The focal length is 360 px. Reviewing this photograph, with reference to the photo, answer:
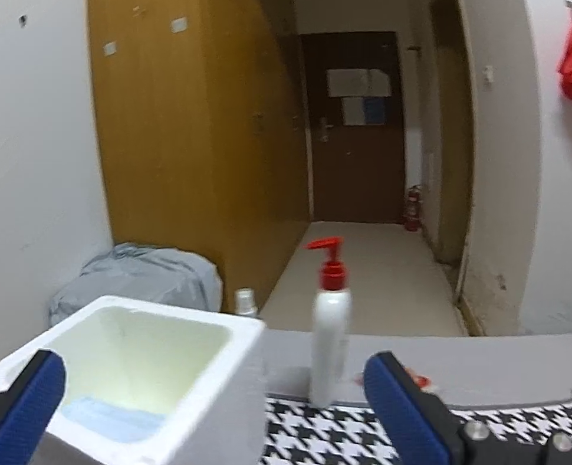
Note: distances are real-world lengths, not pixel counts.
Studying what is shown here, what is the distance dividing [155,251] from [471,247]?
1.739 meters

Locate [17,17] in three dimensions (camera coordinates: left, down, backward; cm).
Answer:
(97.5, -87.1, -92.6)

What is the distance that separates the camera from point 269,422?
37.6 cm

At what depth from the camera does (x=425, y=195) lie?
11.015ft

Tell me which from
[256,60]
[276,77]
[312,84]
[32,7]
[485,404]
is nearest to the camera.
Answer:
[485,404]

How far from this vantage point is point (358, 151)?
3753 millimetres

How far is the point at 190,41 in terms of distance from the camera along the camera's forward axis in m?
1.286

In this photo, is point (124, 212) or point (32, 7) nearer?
point (32, 7)

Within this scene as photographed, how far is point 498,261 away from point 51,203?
198.8 cm

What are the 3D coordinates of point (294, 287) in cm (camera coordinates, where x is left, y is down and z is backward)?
(-6.3, 37.5, -249.3)

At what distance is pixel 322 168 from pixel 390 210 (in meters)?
0.875

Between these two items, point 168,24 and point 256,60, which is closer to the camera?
point 168,24

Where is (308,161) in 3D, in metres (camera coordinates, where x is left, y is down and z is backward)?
(-0.253, -0.766, -3.880)

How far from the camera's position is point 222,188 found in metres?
1.527

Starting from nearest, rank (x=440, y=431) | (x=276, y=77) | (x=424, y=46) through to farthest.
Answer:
1. (x=440, y=431)
2. (x=276, y=77)
3. (x=424, y=46)

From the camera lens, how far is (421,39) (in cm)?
278.7

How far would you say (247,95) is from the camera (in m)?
1.838

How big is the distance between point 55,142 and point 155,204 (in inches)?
20.91

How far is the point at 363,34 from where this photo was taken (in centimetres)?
336.2

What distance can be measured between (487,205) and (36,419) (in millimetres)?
1968

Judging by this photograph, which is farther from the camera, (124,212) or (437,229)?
(437,229)

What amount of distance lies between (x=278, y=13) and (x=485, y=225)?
7.364ft

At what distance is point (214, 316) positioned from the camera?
0.300 metres
